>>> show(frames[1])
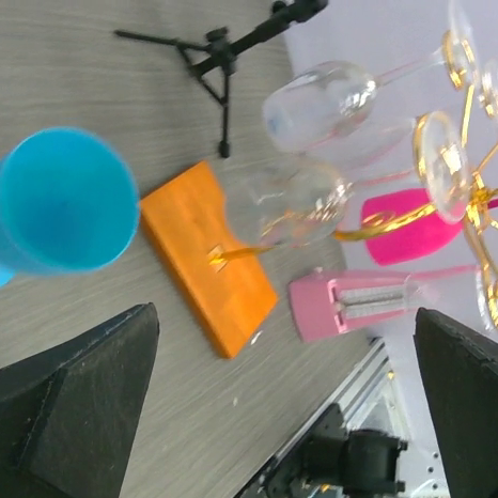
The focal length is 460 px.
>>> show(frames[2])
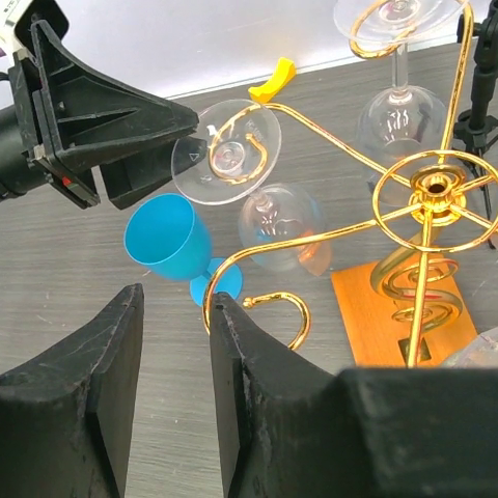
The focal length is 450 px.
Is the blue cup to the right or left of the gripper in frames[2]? left
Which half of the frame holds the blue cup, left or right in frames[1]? left
